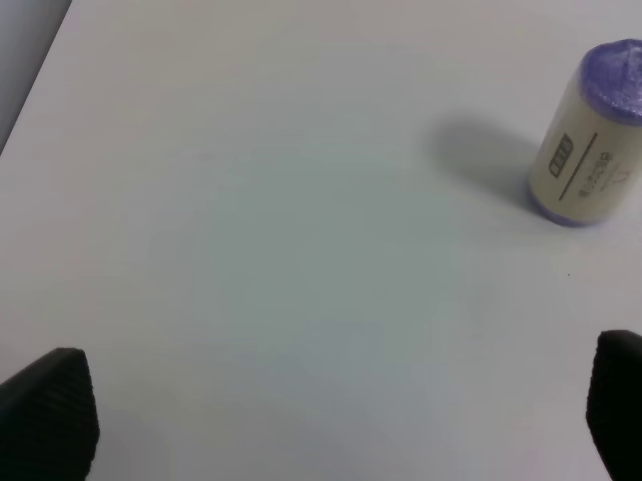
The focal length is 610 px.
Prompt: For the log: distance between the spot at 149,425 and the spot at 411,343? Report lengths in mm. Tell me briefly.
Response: The distance of the spot at 149,425 from the spot at 411,343 is about 163 mm.

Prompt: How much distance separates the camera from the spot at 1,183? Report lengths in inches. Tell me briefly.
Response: Looking through the camera, the spot at 1,183 is about 17.6 in away.

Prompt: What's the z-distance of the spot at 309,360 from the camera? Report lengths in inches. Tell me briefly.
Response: The depth of the spot at 309,360 is 14.9 in.

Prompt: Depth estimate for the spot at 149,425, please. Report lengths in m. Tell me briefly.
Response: From the viewpoint of this photo, the spot at 149,425 is 0.354 m away.

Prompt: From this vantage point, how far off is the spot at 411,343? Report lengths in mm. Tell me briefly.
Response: The camera is separated from the spot at 411,343 by 385 mm.

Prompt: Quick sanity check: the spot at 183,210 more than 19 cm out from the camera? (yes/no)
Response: Yes

